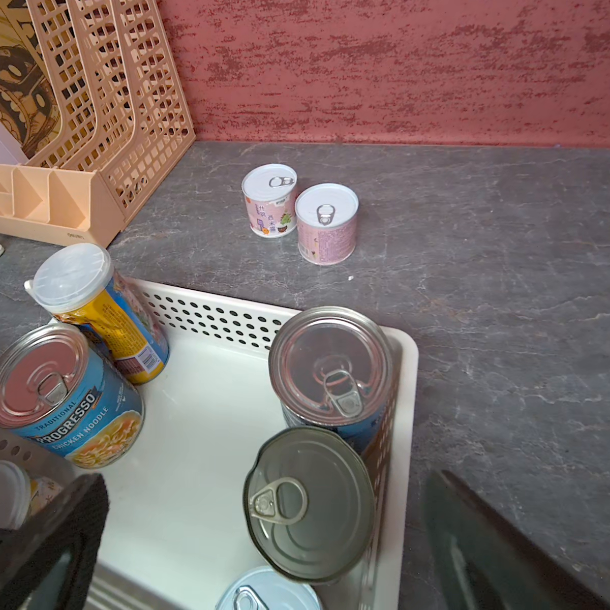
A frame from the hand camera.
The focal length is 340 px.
Robot, is the silver-topped can seen at column 331, row 357 under 20 centimetres from your finger tips? Yes.
How far apart sideways are the gripper tips and the blue-labelled can seen at column 59, row 397, and in what direction in cm? A rough figure will do. Left 15 centimetres.
Determine the axial distance between the fingertips and the blue-labelled can seen at column 59, row 397. Answer in cm. A rough figure will do. About 14 centimetres.
